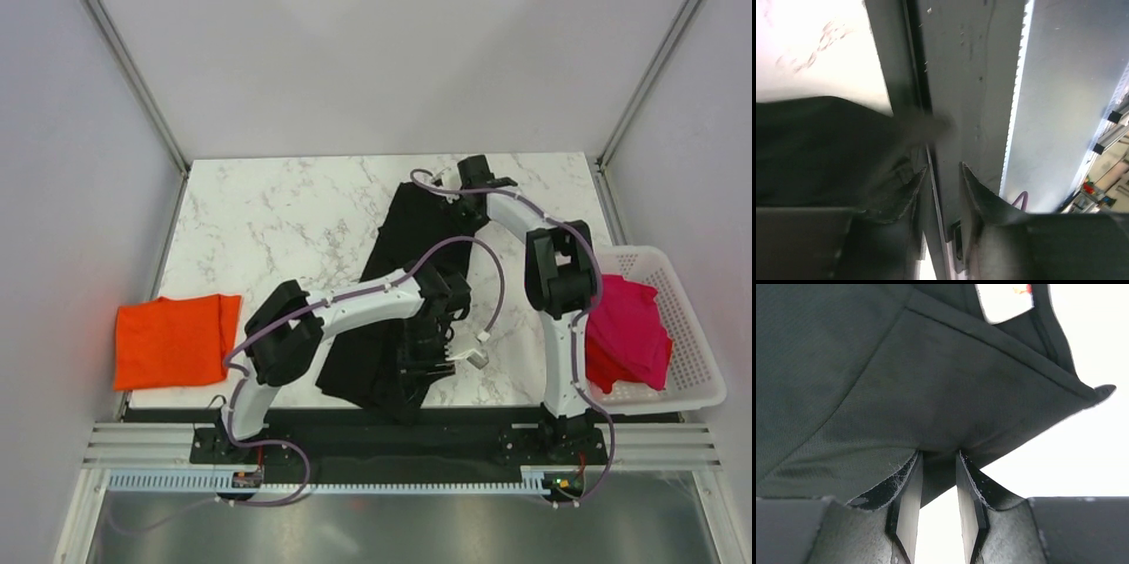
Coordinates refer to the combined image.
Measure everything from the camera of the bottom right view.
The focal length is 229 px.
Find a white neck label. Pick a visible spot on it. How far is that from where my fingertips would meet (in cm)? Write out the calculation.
Where the fingertips would meet: at (938, 456), depth: about 14.9 cm
White neck label: at (1003, 301), depth: about 12.2 cm
Forward = object depth - fingertip depth = 12.2 - 14.9 = -2.7 cm
Right of the fingertips: about 3.6 cm
Down from the fingertips: about -8.7 cm
Straight-line distance = sqrt(forward^2 + right^2 + down^2) = sqrt((-2.7)^2 + 3.6^2 + (-8.7)^2) = 9.8 cm
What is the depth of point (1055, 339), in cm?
12.8
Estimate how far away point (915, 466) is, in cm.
11.7
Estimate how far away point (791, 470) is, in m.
0.144
